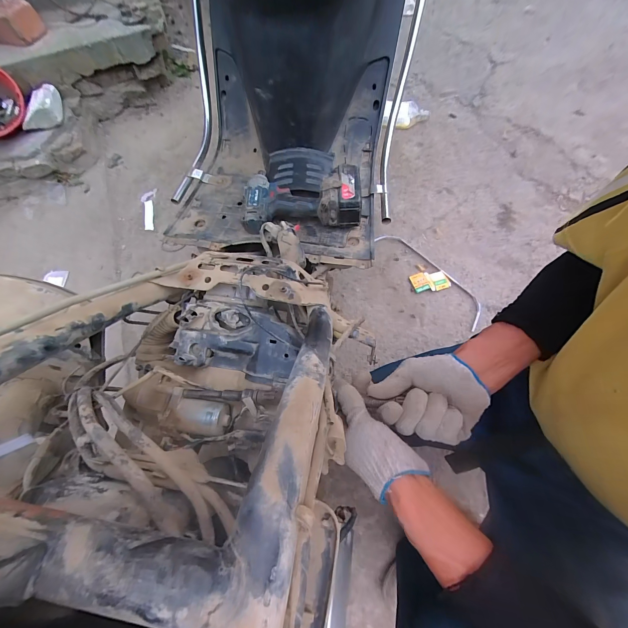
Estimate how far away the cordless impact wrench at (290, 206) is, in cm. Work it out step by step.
Edges: (244, 203), (361, 195)
Physical size parallel to the image plane ≈ 24.5 cm
Size in the image = √((361 - 244)² + (203 - 195)²) = 117 px
Focal length ≈ 290 px
Distance = focal length · physical size / size in the image = 290 · 24.5 / 117 = 60.7 cm
